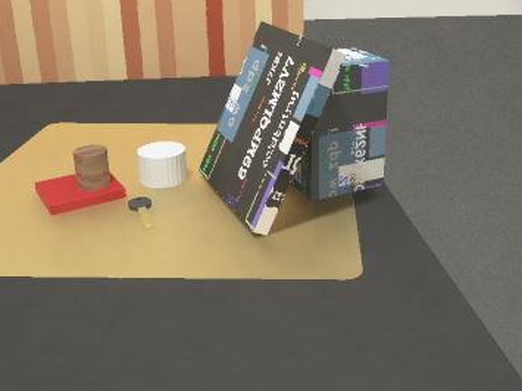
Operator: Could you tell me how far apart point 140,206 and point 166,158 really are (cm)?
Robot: 5.6
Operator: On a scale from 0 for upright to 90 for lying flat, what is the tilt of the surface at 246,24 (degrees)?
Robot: 0
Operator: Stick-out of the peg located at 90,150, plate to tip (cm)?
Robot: 3.3
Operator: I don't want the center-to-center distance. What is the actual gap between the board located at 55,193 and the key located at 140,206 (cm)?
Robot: 1.3
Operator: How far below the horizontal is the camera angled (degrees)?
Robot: 25
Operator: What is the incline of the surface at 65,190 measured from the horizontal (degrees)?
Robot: 0
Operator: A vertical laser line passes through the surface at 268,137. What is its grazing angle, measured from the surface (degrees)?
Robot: 26
